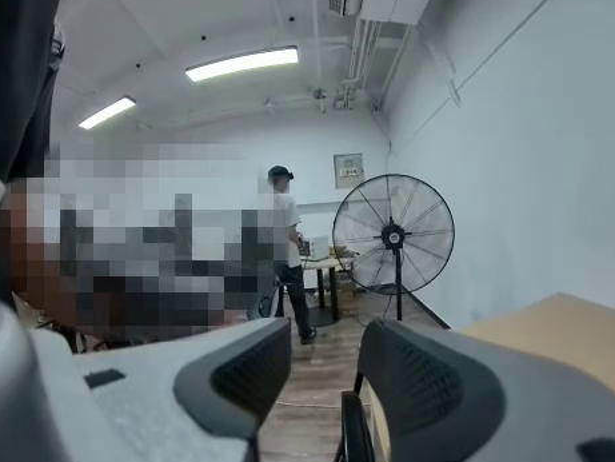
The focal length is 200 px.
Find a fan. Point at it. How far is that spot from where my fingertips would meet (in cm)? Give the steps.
Where the fingertips would meet: pixel (324, 320), depth ~ 10.7 cm
Fan: pixel (392, 224), depth ~ 130.0 cm
Forward = object depth - fingertip depth = 130.0 - 10.7 = 119.3 cm
Right of the fingertips ~ 37.7 cm
Down from the fingertips ~ -5.5 cm
Total distance = sqrt(forward**2 + right**2 + down**2) = sqrt(119.3**2 + 37.7**2 + (-5.5)**2) = 125.2 cm
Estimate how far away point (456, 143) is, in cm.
150.7
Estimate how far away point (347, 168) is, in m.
3.268
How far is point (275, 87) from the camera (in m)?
2.753
